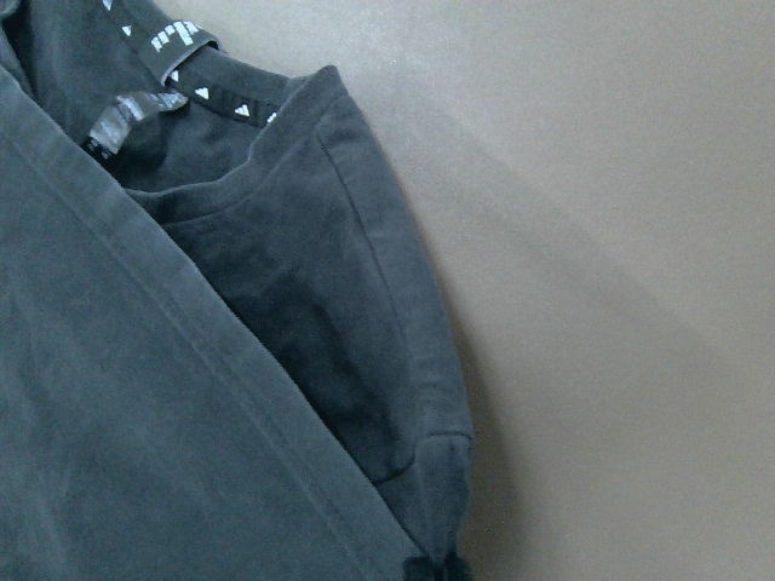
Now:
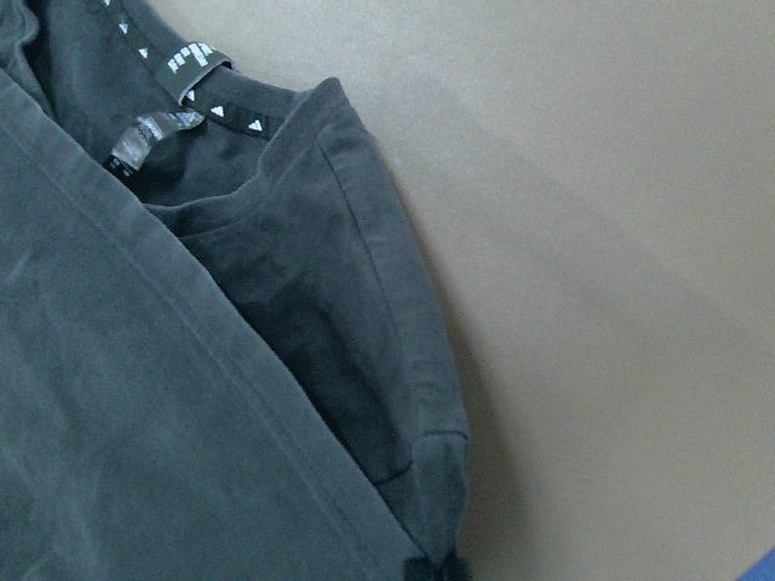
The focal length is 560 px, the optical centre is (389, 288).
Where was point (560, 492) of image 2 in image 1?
[562, 503]
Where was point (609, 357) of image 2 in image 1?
[617, 364]
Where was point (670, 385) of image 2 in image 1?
[679, 394]
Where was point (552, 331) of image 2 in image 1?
[558, 334]
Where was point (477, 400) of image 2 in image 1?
[478, 404]
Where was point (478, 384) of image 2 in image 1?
[480, 388]
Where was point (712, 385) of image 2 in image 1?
[724, 395]
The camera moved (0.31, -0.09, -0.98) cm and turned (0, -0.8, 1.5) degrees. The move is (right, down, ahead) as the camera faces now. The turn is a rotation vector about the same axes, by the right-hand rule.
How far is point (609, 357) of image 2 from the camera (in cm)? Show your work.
In image 1: (617, 364)
Lens distortion: small
With the camera's turn undone = (617, 364) rotated by (0, 0.8, -1.5) degrees = (628, 358)
Shift in x = 628 - 609 = 19 px
Pixels from centre = 628 - 389 = 239 px
Depth = (focal length * move right - pixels from centre * move ahead) / shift = (560 * 0.31 - 239 * (-0.98)) / 19 = (173.6 - (-234.22)) / 19 = 407.82 / 19 = 21.5 cm
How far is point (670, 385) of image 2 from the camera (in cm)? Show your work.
In image 1: (679, 394)
Lens distortion: small
With the camera's turn undone = (679, 394) rotated by (0, 0.8, -1.5) degrees = (692, 387)
Shift in x = 692 - 670 = 22 px
Pixels from centre = 692 - 389 = 303 px
Depth = (focal length * move right - pixels from centre * move ahead) / shift = (560 * 0.31 - 303 * (-0.98)) / 22 = (173.6 - (-296.94)) / 22 = 470.54 / 22 = 21.4 cm
